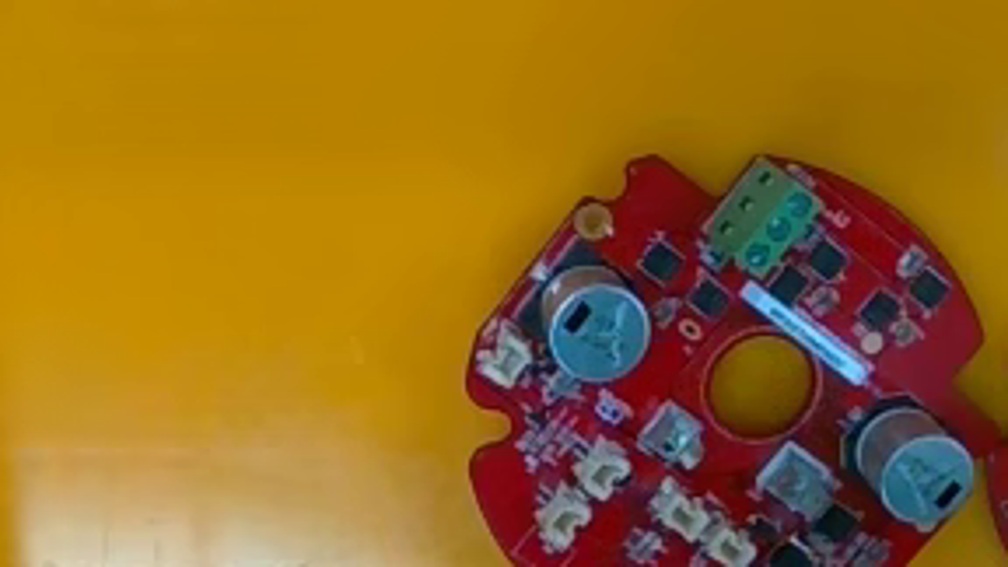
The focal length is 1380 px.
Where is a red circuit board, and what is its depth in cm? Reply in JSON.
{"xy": [859, 274], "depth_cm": 23.2}
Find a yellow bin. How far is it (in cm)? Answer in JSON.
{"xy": [113, 1], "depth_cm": 22.3}
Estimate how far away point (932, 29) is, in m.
0.220
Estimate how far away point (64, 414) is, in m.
0.258
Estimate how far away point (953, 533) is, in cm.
26.3
